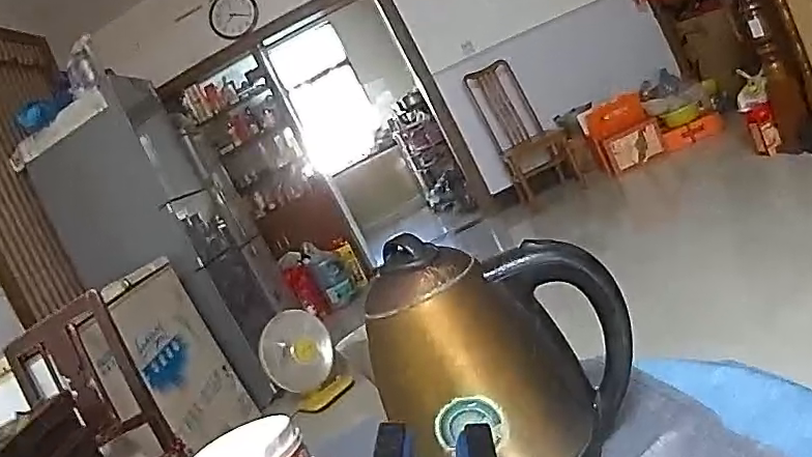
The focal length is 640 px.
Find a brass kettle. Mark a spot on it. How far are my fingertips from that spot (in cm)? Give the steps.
Where the fingertips would meet: pixel (429, 448), depth ~ 12.9 cm
Brass kettle: pixel (463, 347), depth ~ 44.9 cm
Forward = object depth - fingertip depth = 44.9 - 12.9 = 32.0 cm
Right of the fingertips ~ 2.7 cm
Down from the fingertips ~ 1.7 cm
Straight-line distance = sqrt(forward**2 + right**2 + down**2) = sqrt(32.0**2 + 2.7**2 + 1.7**2) = 32.2 cm
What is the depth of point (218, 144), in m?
4.477
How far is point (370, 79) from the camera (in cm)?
468.6
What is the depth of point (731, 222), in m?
2.405
